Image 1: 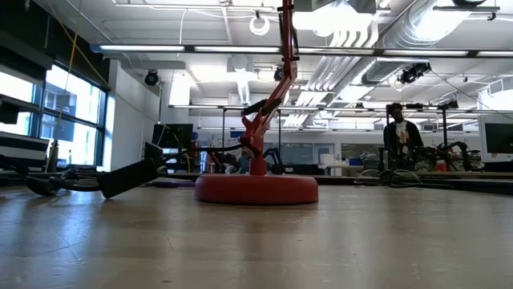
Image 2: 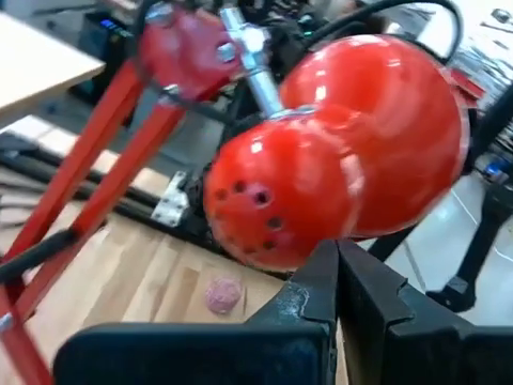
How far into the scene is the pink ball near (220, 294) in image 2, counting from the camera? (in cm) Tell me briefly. The camera sees the pink ball near (220, 294) in image 2 at a depth of 59.3cm.
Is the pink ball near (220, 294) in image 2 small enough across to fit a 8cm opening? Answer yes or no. yes
